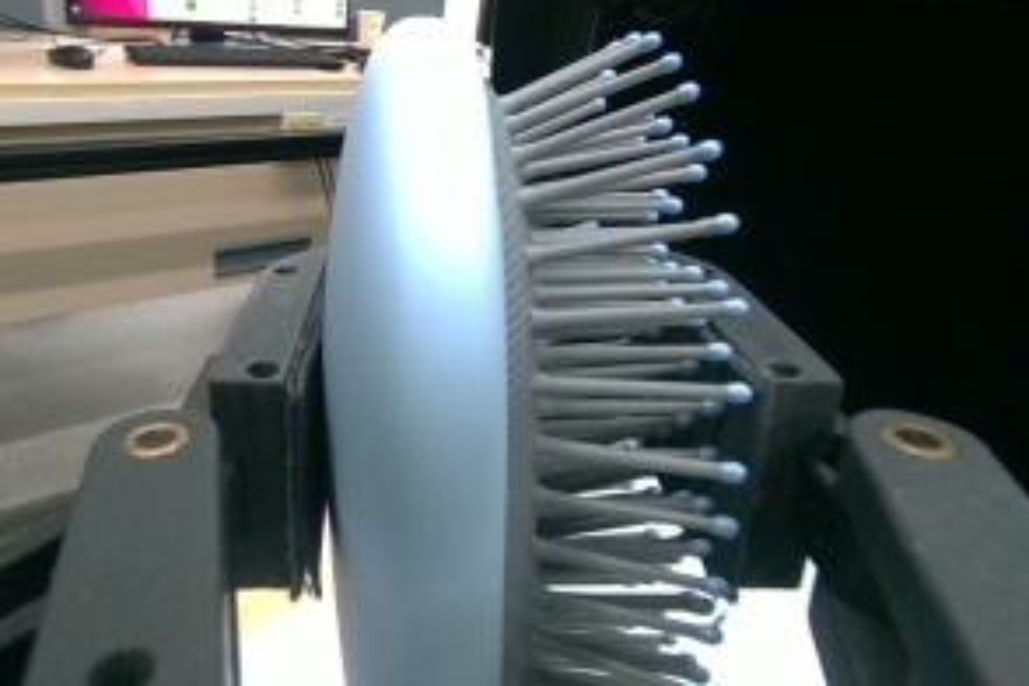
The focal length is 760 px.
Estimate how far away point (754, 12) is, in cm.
126.4
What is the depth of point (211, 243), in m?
1.481
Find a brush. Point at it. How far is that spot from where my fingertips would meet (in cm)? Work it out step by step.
Where the fingertips would meet: pixel (472, 316), depth ≈ 11.4 cm
Brush: pixel (505, 442), depth ≈ 7.3 cm
Ahead = object depth - fingertip depth = 7.3 - 11.4 = -4.1 cm
Right of the fingertips ≈ 0.0 cm
Down from the fingertips ≈ 1.0 cm
Total distance = √(ahead² + right² + down²) = √((-4.1)² + 0.0² + 1.0²) = 4.2 cm
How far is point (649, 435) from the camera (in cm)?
8.9
